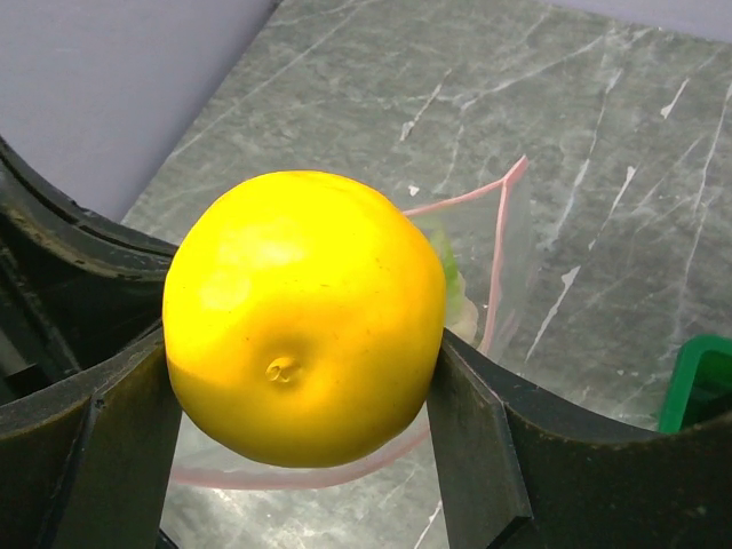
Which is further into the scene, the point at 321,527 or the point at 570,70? the point at 570,70
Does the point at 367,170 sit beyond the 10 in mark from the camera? yes
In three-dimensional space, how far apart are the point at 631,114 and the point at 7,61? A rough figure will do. 24 in
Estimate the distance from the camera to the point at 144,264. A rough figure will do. 7 in
